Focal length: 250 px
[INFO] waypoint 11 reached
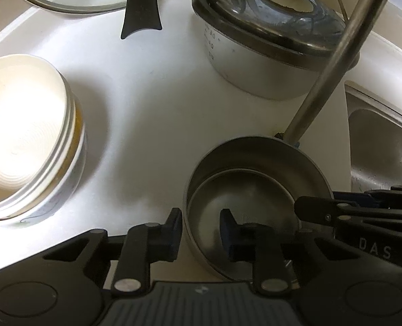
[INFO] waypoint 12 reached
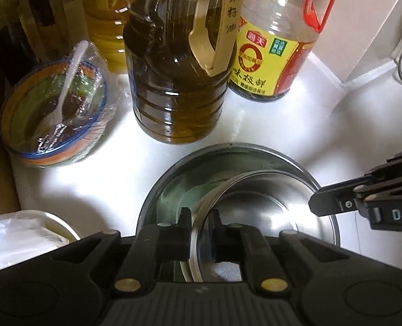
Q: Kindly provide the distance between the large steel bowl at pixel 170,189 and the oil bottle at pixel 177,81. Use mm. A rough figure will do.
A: 105 millimetres
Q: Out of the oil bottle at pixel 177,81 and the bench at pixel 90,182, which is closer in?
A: the oil bottle
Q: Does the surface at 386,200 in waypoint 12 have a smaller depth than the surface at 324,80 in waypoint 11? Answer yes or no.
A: yes
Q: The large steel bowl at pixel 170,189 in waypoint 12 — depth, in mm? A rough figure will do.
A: 246 millimetres
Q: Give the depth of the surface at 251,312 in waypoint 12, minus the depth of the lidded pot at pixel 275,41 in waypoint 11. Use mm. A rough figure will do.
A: -141 millimetres
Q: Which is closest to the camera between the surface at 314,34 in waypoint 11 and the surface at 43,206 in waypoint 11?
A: the surface at 43,206 in waypoint 11
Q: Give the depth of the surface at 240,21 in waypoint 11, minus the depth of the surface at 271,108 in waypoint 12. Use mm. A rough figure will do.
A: -150 millimetres
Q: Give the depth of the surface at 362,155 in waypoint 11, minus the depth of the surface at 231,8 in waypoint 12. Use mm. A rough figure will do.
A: 277 millimetres
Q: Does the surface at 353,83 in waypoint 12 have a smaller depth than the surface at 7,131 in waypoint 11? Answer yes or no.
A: no
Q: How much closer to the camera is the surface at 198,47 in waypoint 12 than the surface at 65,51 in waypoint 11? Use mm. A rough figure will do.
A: 98 millimetres
